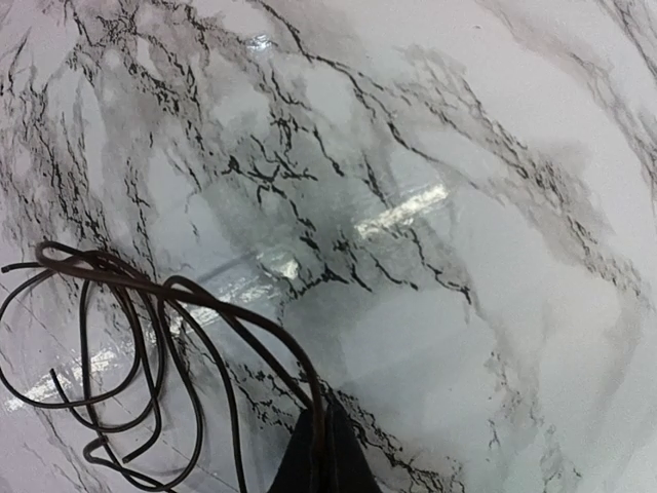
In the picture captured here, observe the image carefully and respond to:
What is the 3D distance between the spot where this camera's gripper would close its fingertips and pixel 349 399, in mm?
10

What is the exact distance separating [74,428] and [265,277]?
9.6 centimetres

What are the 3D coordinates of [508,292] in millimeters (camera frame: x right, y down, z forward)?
(57, 14, 96)

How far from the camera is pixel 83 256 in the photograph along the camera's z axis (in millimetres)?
98

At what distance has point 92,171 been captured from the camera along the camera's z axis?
99mm

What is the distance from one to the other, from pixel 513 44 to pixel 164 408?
6.64 inches

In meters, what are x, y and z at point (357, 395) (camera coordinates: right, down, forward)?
(0.011, 0.044, 0.095)

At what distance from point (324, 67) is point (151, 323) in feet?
0.307

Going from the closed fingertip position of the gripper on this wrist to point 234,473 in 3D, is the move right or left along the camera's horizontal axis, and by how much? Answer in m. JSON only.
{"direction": "left", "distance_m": 0.029}

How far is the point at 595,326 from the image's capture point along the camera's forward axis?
9.4cm

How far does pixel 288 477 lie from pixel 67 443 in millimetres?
101

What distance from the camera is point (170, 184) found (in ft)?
0.323

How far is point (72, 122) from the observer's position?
10.0cm

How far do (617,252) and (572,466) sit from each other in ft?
0.272

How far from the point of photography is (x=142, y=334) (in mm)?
97

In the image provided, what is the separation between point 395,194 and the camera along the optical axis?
0.097 metres

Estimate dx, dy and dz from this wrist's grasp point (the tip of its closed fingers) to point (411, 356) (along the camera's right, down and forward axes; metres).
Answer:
(0.025, -0.020, 0.002)

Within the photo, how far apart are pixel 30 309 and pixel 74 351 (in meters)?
0.026

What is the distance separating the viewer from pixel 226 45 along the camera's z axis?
100 millimetres

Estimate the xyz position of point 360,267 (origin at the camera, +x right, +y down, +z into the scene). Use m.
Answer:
(0.011, 0.006, 0.097)

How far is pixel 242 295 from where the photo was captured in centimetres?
9.7

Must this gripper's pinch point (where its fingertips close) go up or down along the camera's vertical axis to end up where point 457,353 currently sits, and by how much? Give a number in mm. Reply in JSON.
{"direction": "up", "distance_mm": 20}
